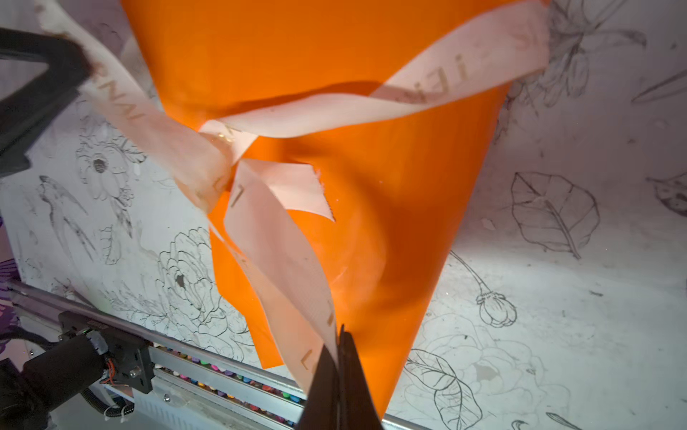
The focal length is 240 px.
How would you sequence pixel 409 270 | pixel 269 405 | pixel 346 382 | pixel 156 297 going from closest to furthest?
pixel 346 382 < pixel 409 270 < pixel 269 405 < pixel 156 297

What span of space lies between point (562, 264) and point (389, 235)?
0.308 feet

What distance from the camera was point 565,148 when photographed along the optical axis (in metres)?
0.117

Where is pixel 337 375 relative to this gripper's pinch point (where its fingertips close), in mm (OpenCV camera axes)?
(1, -4, -23)

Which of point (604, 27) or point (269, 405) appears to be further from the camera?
point (269, 405)

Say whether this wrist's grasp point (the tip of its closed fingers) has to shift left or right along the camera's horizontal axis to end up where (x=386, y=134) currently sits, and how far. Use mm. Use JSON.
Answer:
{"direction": "right", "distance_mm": 22}

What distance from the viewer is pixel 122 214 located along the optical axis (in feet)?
0.882

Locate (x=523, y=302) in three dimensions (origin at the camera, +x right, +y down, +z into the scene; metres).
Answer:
(0.106, 0.050, 0.137)

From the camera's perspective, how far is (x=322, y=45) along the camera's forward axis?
0.101 meters

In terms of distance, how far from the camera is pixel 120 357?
0.312 meters

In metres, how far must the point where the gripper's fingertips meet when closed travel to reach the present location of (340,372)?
0.022

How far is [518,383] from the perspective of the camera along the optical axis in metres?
0.147

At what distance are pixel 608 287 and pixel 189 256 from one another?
0.306 metres

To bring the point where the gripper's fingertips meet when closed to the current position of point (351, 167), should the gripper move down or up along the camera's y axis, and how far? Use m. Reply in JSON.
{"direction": "up", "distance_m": 0.069}

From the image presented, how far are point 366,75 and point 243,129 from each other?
6.9 centimetres

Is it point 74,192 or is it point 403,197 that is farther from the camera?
point 74,192

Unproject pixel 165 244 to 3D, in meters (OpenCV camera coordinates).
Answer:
(-0.178, 0.034, 0.250)

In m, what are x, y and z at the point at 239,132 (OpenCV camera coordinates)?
(-0.052, -0.039, 0.130)

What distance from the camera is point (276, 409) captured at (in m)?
0.233

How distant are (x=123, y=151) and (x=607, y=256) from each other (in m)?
0.381

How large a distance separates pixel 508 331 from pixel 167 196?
291 mm

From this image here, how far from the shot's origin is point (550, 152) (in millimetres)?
120

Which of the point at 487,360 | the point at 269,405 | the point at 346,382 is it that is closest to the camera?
the point at 346,382

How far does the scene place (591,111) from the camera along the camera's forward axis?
0.111 metres

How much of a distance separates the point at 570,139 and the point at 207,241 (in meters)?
0.263

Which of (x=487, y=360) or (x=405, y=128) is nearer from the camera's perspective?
(x=405, y=128)

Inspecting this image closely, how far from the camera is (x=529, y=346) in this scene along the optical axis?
140 millimetres
